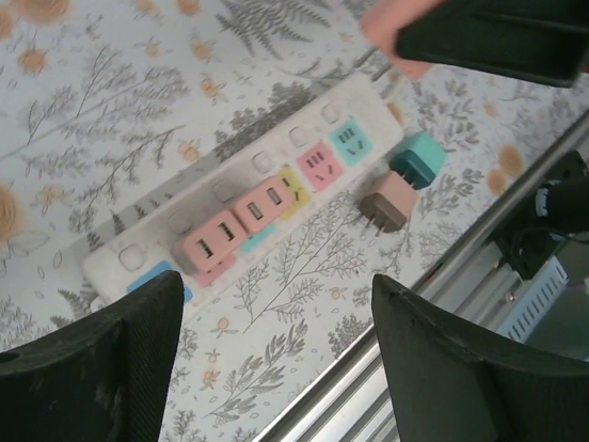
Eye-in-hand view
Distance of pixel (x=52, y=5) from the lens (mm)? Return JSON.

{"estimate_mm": 317}

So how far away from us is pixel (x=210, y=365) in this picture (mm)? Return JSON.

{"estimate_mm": 322}

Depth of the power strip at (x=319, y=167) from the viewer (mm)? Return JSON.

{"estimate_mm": 360}

